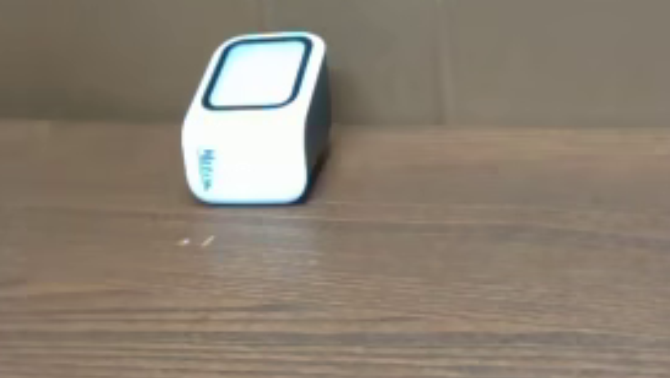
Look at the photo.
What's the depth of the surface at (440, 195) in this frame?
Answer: 21.6 inches
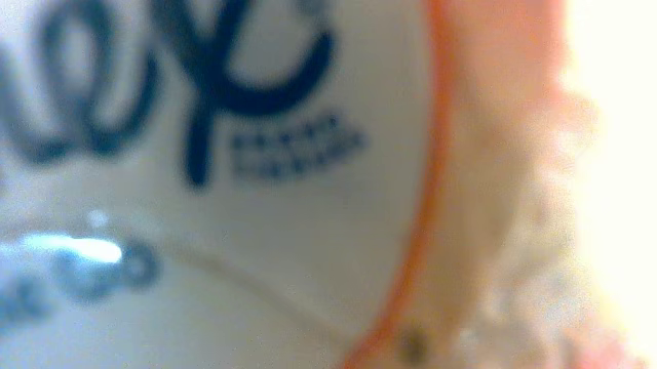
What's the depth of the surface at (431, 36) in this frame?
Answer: 4.2 inches
